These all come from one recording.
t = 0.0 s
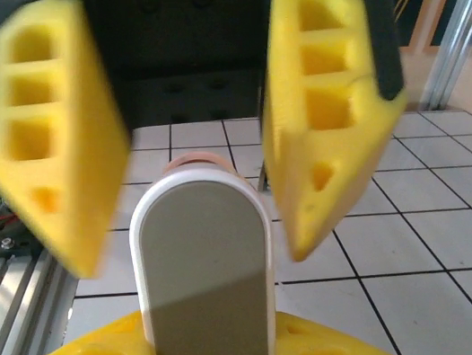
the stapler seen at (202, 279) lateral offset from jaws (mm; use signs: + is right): -3
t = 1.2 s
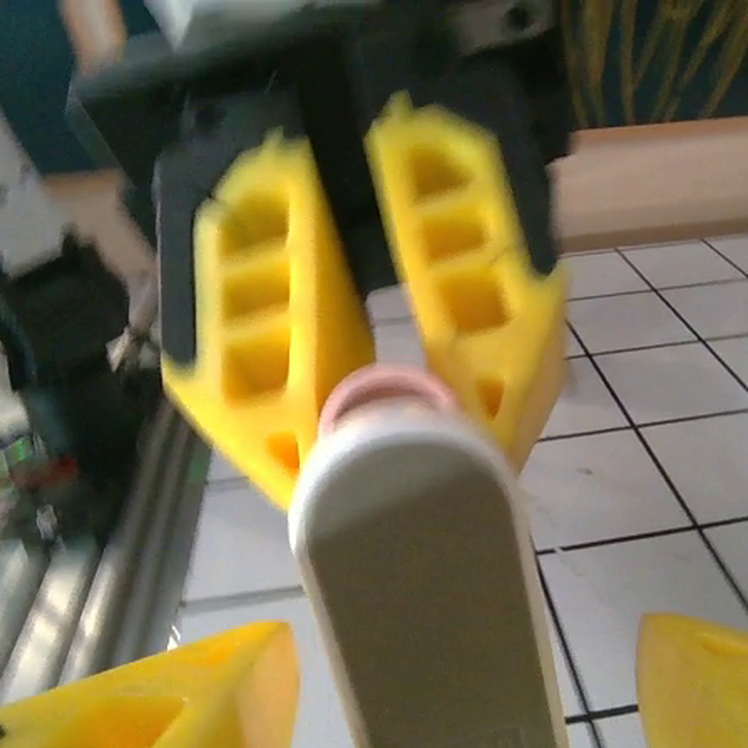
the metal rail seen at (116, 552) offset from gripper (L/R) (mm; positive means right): -203
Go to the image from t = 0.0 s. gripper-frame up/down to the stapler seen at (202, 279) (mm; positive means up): 30
